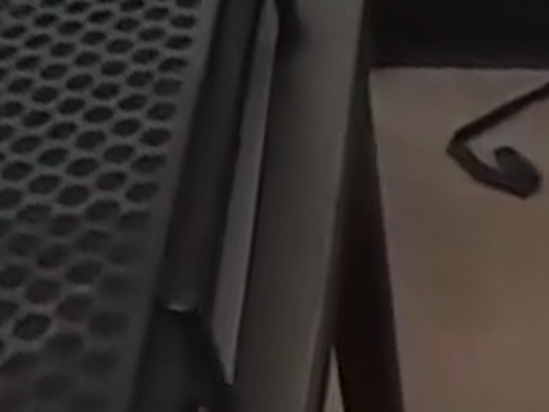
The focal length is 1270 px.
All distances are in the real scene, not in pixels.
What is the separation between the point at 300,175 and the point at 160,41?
0.09 metres

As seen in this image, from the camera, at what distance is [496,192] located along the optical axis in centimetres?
118.8

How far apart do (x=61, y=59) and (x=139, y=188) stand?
0.07 m

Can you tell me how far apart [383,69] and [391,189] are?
0.863 feet

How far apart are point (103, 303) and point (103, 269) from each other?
1.2 cm

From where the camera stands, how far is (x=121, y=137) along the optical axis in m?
0.35

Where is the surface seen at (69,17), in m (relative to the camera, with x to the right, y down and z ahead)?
(-0.063, -0.059, 0.400)

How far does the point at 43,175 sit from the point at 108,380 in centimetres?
7.7

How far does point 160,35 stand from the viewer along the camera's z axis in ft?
1.26

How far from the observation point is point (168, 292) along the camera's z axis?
30.7cm

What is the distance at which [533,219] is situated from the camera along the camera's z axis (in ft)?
3.82

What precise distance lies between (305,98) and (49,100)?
0.14 m

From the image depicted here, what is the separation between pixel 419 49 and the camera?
52.43 inches

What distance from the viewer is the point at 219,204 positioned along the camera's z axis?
14.52 inches

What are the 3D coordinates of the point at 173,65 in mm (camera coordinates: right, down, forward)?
(-29, -41, 373)

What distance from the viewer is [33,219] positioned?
1.073 feet

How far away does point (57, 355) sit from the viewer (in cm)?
29.0

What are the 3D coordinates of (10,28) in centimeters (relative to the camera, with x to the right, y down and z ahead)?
(-8.1, -5.5, 39.9)
